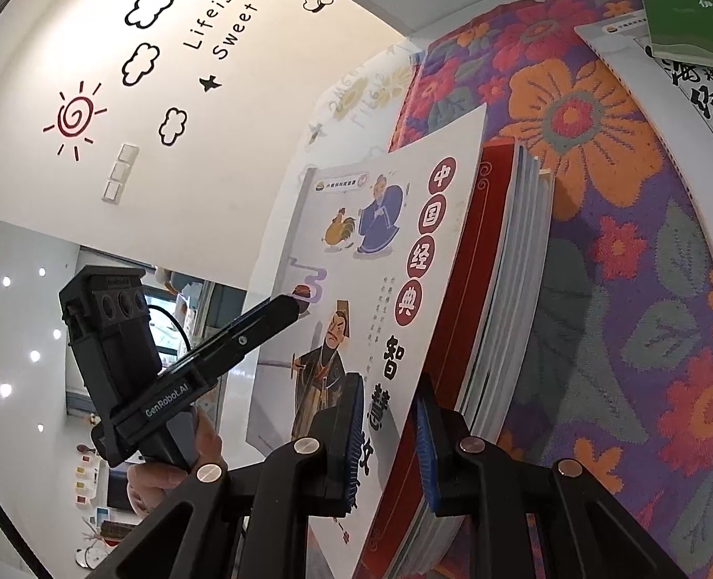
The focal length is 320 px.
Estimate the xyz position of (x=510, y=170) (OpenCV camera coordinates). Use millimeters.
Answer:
(65, -52, 120)

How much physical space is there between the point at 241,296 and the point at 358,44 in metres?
1.570

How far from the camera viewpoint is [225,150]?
1248 mm

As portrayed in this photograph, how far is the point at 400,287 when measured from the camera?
140 millimetres

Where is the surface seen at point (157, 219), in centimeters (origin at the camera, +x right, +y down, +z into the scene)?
(-85.2, -30.0, 115.2)

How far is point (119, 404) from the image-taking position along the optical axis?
0.476 feet

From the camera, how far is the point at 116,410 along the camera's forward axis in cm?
14.0

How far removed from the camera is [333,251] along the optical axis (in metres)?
0.200

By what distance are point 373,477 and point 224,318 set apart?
1524 millimetres

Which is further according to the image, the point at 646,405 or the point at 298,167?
the point at 298,167

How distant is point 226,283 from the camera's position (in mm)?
1374

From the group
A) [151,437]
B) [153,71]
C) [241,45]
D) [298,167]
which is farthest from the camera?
[241,45]

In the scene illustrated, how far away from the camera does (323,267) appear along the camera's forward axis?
203mm

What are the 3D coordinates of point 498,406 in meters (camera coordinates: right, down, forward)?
(0.062, 0.052, 0.125)

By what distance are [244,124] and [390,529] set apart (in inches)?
60.45

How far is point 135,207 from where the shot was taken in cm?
108.8

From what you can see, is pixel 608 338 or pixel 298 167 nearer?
pixel 608 338

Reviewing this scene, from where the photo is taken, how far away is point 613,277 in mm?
104

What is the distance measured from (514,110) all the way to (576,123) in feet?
0.156

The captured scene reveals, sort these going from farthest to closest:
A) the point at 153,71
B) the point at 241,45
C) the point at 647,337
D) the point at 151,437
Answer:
1. the point at 241,45
2. the point at 153,71
3. the point at 151,437
4. the point at 647,337

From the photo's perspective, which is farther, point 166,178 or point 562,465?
point 166,178

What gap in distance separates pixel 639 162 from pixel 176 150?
1.492m

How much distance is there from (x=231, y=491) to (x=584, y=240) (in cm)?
16.5
